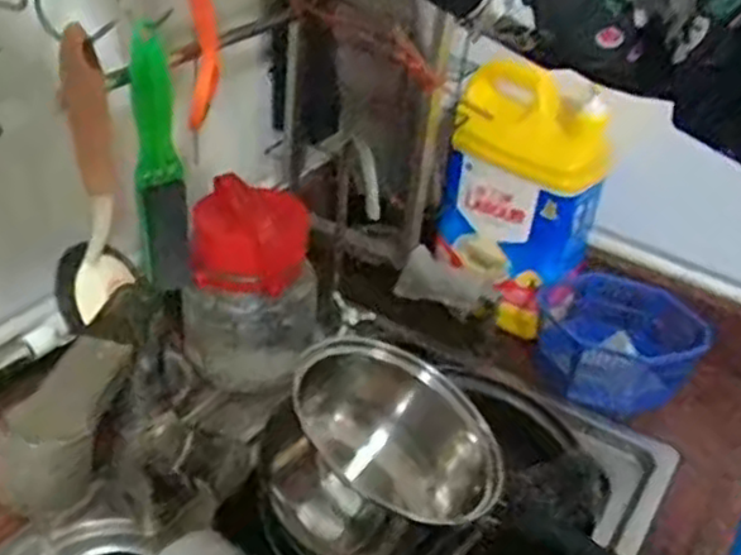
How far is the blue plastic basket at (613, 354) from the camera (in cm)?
85.6
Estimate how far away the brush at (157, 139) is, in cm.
65.9
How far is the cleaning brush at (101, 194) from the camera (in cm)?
60.2
